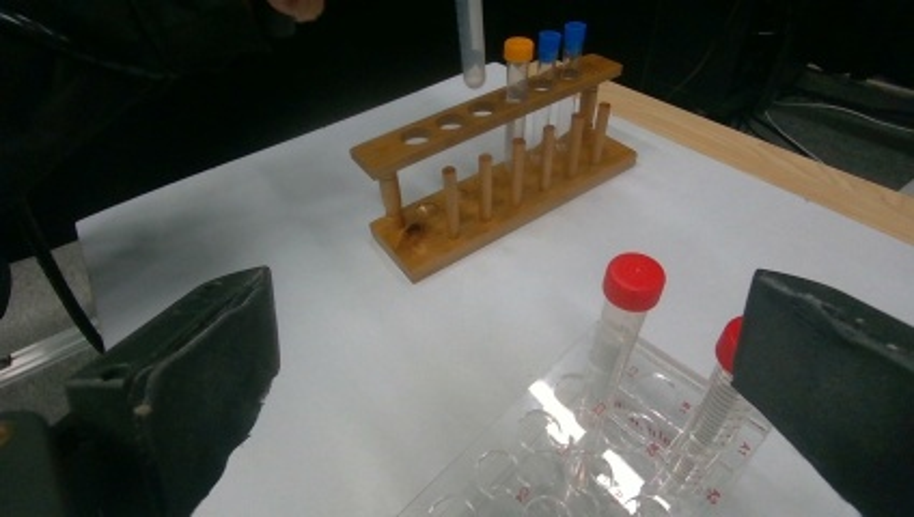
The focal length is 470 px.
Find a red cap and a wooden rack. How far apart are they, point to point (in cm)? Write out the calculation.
Red cap: pixel (636, 276), depth ≈ 16.8 cm
Wooden rack: pixel (430, 231), depth ≈ 36.5 cm
Difference in the image plane ≈ 9.0 cm
Depth difference = 36.5 - 16.8 = 19.7 cm
Distance = √(difference in the image plane² + depth difference²) = √(9.0² + 19.7²) = 21.7 cm
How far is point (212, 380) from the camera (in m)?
0.07
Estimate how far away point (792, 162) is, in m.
0.45
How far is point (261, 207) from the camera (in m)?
0.43
